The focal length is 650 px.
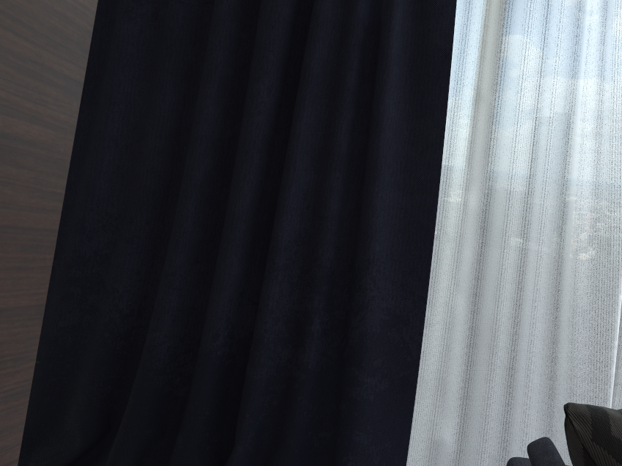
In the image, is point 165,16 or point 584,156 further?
point 165,16

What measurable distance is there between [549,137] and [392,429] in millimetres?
1092

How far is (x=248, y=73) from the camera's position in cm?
233

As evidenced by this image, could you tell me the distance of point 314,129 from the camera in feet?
7.29

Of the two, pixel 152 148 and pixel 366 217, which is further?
pixel 152 148

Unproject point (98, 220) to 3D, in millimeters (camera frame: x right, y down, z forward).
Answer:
(-777, -48, 2376)

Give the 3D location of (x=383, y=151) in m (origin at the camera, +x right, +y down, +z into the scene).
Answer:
(0.24, -0.27, 2.14)

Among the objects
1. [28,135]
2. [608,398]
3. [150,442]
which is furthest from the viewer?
[150,442]

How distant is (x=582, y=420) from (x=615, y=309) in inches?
43.8

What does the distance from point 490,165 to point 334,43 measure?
0.68 meters

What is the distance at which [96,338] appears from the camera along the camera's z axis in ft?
7.68

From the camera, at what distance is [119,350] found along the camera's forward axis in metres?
2.35

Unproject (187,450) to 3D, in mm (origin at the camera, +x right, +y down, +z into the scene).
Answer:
(-412, 723, 2218)

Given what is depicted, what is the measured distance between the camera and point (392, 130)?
7.09ft

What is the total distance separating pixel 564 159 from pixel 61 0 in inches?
63.5

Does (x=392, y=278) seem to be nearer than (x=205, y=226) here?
Yes

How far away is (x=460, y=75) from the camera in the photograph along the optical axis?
2180 millimetres

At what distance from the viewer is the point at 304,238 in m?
2.23

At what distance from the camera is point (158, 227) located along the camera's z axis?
7.76 feet

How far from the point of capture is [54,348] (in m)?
2.38

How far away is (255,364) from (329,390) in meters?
0.27

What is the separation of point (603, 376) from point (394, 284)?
700 millimetres

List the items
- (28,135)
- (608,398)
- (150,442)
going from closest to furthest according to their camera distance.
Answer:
(28,135) < (608,398) < (150,442)
